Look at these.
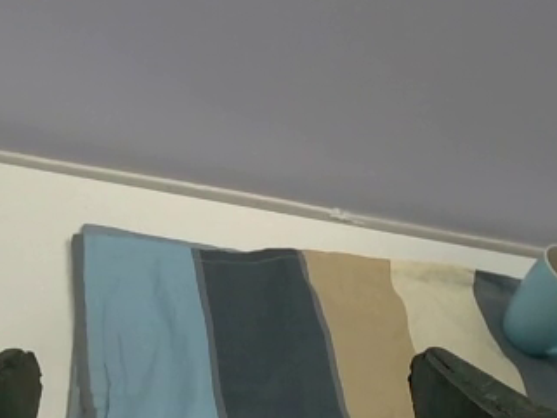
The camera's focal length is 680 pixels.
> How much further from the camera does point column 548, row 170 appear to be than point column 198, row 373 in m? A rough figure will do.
0.30 m
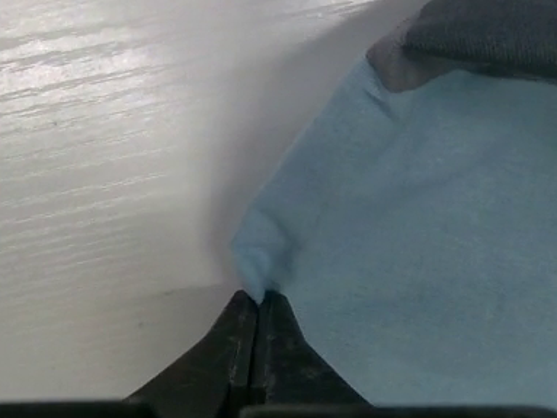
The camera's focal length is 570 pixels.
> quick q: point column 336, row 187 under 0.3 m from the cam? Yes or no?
yes
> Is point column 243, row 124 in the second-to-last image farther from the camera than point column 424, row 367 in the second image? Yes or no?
yes
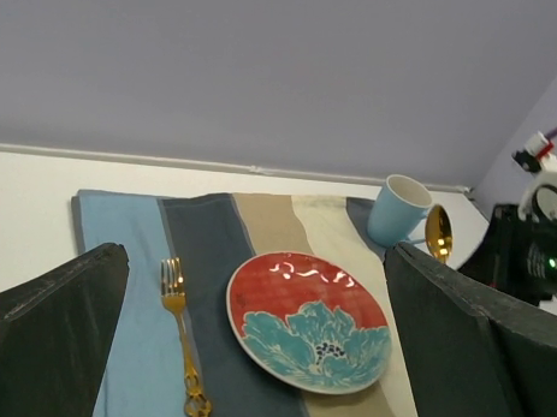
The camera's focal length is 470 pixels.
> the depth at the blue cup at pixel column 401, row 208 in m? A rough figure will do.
0.74 m
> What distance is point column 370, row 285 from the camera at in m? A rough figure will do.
0.69 m
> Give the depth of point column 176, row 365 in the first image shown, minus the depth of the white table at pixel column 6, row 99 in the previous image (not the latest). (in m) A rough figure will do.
0.42 m
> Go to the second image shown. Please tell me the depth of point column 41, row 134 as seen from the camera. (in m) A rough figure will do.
0.13 m
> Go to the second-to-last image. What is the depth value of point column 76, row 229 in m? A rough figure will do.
0.14 m
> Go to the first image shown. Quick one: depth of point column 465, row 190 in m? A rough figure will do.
0.85 m
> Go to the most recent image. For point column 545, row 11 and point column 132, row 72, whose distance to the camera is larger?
point column 545, row 11
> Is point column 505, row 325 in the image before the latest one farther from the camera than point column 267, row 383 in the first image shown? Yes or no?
no
